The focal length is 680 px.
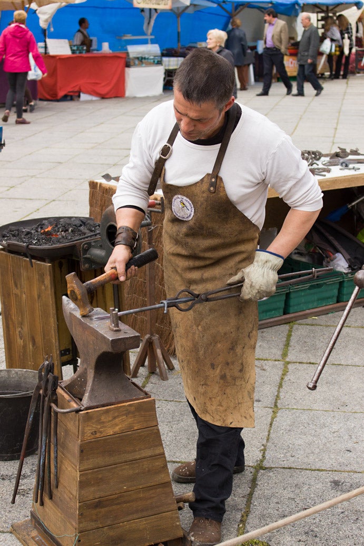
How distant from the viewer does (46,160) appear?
9.87 m

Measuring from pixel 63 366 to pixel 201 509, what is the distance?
166 centimetres

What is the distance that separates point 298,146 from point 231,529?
26.2ft

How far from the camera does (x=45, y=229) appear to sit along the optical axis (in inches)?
145

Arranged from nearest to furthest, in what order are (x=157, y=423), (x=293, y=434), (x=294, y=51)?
(x=157, y=423) → (x=293, y=434) → (x=294, y=51)

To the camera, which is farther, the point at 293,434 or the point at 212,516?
the point at 293,434

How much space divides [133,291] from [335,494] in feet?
6.48

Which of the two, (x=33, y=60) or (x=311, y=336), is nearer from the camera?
(x=311, y=336)

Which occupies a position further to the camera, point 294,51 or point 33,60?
point 294,51

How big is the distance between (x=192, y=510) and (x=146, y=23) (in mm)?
16521

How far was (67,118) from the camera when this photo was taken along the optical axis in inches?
532

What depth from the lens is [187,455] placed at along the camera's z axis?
331cm

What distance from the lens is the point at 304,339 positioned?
4645 millimetres

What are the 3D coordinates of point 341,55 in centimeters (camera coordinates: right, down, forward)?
(468, -639, 2008)

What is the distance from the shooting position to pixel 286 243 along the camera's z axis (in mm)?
2590

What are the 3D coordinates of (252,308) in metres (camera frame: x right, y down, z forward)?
(0.28, 0.14, 2.76)

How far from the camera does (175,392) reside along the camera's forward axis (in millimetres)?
3939

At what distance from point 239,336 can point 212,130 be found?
83cm

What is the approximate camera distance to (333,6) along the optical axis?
69.2ft

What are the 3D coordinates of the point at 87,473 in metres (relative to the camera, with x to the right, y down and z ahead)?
(-0.33, 0.70, 2.38)

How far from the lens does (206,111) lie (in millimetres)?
2316

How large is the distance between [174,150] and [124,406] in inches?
37.7

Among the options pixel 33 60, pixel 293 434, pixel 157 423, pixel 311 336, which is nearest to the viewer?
pixel 157 423
